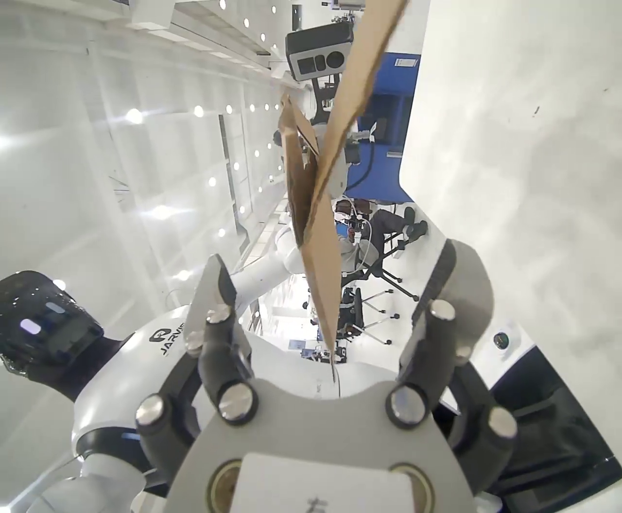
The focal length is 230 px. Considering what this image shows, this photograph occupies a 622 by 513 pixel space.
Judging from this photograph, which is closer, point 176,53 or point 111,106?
point 111,106

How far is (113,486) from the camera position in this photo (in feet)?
0.885

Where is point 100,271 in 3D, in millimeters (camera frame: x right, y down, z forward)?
(-3272, 329, 3307)

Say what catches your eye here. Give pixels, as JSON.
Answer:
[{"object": "carton", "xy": [319, 213]}]

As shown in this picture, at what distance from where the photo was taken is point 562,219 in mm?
213

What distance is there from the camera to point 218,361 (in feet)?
0.243

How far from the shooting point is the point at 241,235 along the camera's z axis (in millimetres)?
6679

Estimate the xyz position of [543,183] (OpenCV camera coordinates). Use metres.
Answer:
(0.236, -0.070, 0.237)

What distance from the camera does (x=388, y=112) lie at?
4.106 ft

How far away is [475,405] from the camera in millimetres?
69

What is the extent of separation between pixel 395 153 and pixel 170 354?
1318 millimetres

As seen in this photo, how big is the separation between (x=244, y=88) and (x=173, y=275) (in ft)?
17.446

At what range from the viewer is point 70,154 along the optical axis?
288.5 centimetres

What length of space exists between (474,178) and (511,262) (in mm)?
149

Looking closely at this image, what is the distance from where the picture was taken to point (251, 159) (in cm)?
668.0

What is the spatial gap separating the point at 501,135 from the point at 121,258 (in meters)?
4.756

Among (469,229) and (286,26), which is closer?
(469,229)

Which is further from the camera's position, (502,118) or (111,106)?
(111,106)
